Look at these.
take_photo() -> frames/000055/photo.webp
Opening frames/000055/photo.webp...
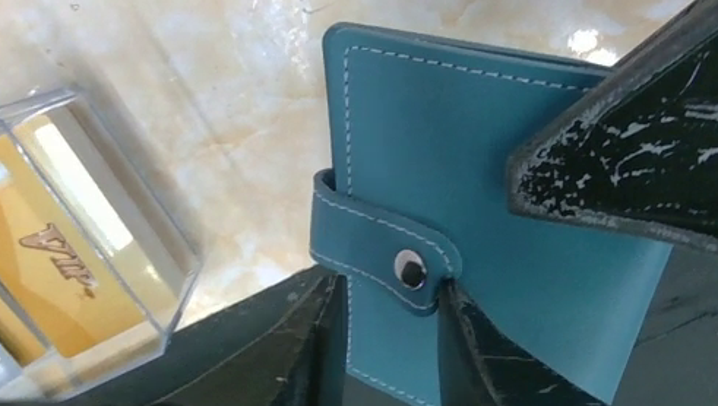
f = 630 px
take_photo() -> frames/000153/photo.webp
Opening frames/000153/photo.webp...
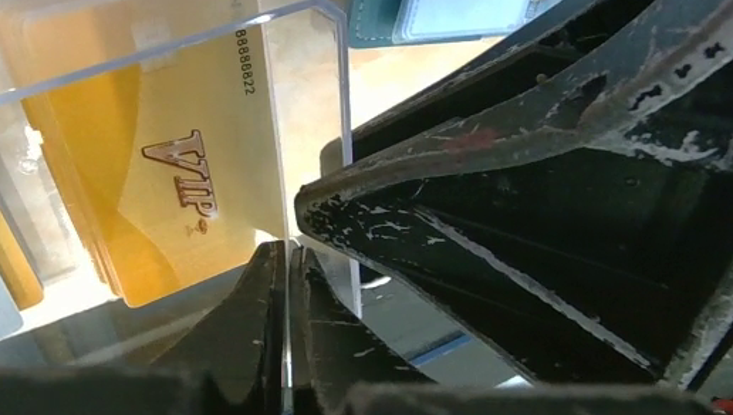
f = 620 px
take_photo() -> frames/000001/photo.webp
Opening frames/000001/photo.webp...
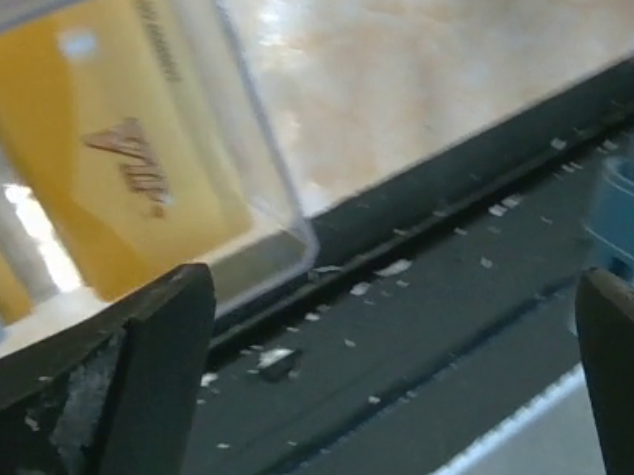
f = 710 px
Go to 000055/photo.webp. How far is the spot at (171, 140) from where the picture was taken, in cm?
25.8
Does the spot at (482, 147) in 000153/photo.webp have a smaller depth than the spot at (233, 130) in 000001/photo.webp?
Yes.
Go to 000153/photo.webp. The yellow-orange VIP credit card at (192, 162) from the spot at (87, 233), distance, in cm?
3.3
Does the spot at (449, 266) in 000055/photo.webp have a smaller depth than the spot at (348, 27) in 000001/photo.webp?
Yes.
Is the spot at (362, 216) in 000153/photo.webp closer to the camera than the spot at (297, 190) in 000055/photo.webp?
Yes.
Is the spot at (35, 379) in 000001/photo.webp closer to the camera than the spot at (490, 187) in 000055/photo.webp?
Yes.
